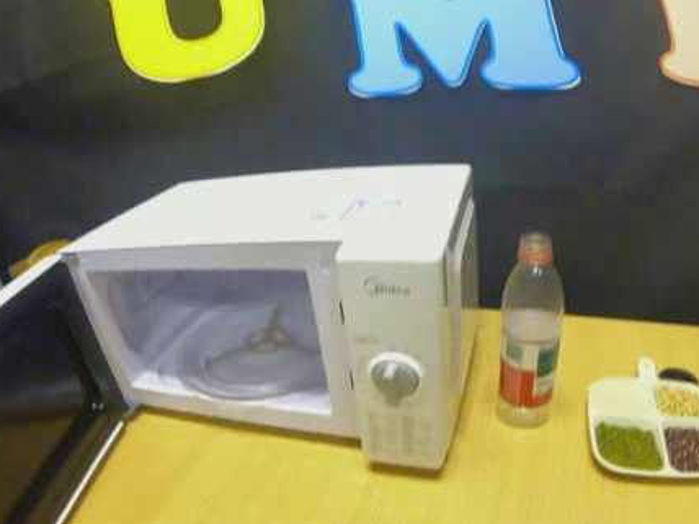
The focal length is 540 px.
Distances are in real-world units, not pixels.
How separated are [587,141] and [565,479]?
511 millimetres

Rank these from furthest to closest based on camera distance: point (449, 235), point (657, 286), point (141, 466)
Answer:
point (657, 286) > point (141, 466) > point (449, 235)

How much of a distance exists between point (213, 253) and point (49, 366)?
22.9 cm

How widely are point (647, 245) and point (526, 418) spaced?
1.257 feet

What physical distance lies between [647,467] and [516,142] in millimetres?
510

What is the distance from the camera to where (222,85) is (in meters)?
0.804

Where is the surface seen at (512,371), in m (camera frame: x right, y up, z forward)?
(0.163, -0.116, 0.489)

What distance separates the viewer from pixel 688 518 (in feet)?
1.104

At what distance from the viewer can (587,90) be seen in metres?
0.651

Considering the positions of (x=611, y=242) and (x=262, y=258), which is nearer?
(x=262, y=258)

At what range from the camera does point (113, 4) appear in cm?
77.1

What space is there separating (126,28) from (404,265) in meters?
0.766

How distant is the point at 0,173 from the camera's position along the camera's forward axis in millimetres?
912

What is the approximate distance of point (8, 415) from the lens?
15.63 inches

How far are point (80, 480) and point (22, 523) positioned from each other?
9.9 centimetres

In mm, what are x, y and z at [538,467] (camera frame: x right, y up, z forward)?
(187, -213, 440)

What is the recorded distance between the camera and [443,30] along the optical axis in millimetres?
688

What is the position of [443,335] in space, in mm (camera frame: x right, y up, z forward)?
(73, -62, 393)

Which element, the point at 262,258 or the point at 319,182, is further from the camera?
the point at 319,182

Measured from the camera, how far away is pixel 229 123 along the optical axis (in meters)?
0.824

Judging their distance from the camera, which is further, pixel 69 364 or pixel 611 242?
pixel 611 242

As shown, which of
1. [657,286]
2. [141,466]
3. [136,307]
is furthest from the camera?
[657,286]

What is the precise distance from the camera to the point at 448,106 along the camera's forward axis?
726 mm
